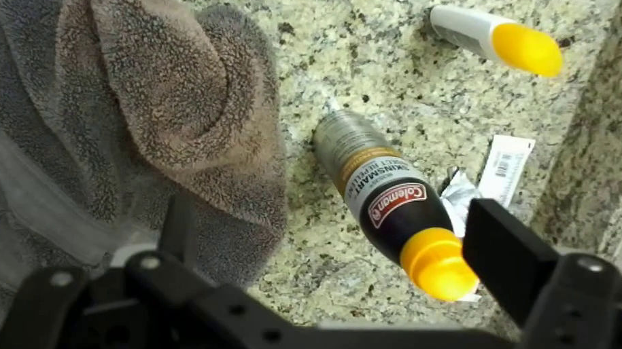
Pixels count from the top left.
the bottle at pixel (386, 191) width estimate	49 millimeters
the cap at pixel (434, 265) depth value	260 millimeters
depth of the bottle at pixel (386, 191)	306 millimeters
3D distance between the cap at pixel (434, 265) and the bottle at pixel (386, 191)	59 millimeters
